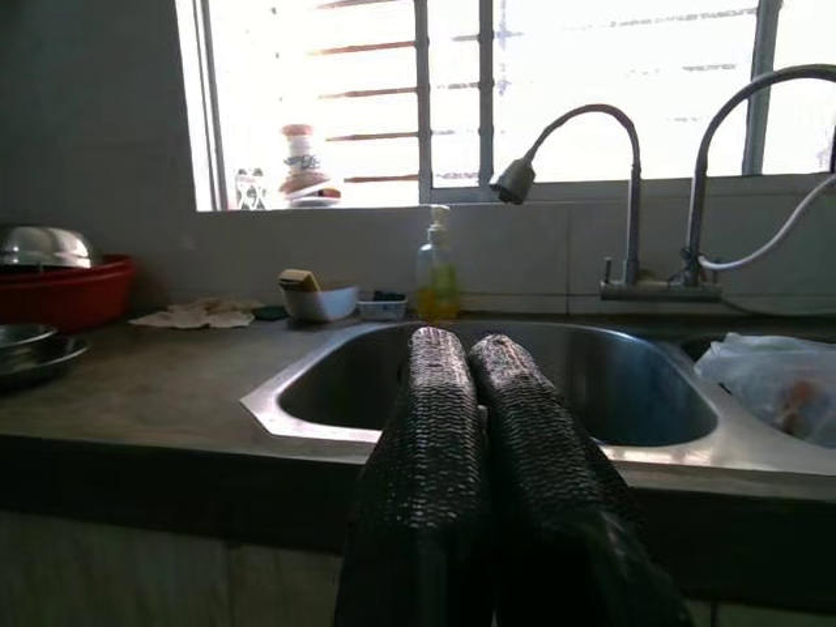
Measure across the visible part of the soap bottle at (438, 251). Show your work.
True size ≈ 18.7 cm
Opposite edges: (438, 205), (438, 319)
Size in the image = 319 − 205 = 114 px
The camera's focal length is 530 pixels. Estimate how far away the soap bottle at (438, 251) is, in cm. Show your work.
Distance from the camera = focal length × true size ÷ size in the image = 530 × 18.7 ÷ 114 = 86.9 cm
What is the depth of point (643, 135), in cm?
92.6
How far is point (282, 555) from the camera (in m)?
0.45
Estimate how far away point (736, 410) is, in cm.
49.9
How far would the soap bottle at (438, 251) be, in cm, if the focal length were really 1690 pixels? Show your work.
Distance from the camera = focal length × true size ÷ size in the image = 1690 × 18.7 ÷ 114 = 277.2 cm
